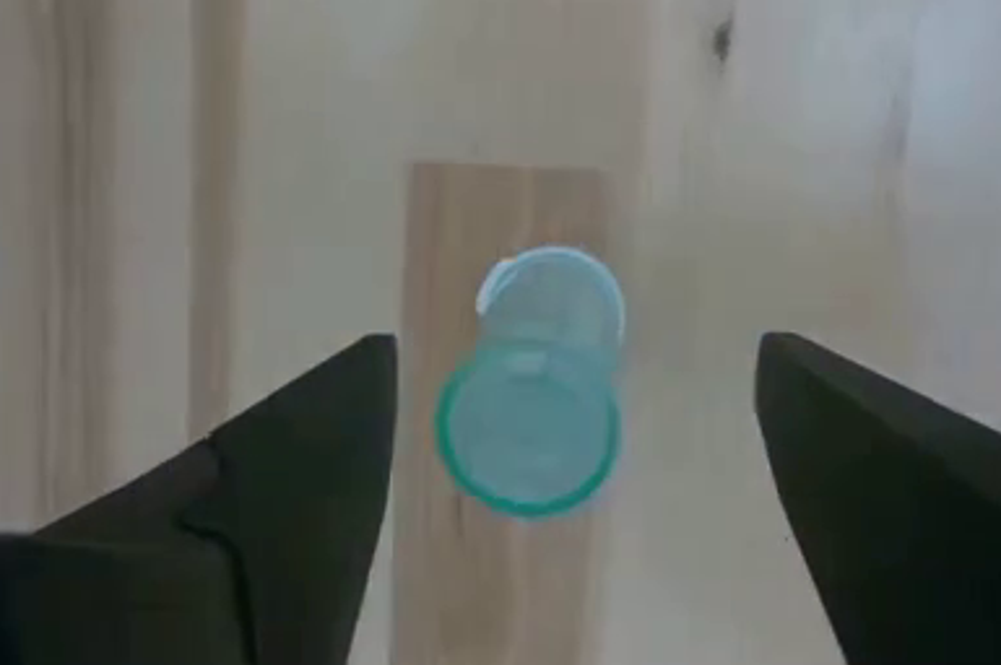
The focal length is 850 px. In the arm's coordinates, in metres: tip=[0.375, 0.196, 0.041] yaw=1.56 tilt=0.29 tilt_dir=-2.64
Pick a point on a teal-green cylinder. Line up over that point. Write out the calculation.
Teal-green cylinder: at (536, 388)
Spot straight below the gripper: (581, 362)
Error right in the picture ≈ -0.004 m
Error up in the picture ≈ -0.001 m
Picture right, in the arm's axes = (cos(yaw), sin(yaw)) = (cos(1.56), sin(1.56)) = (0.011, 1.000)
Picture up, in the arm's axes = (-sin(yaw), cos(yaw)) = (-1.000, 0.011)
Move = error right · picture right + error up · picture up = -0.004 · (0.011, 1.000) + (-0.001) · (-1.000, 0.011) = (0.001, -0.004) m
Target = tip + move = (0.375, 0.196) + (0.001, -0.004) = (0.376, 0.192) m
Length of the move = √(0.001² + (-0.004)²) = 0.004 m
Already lined up (within 0.02 m)? 0.004 < 0.02, so yes
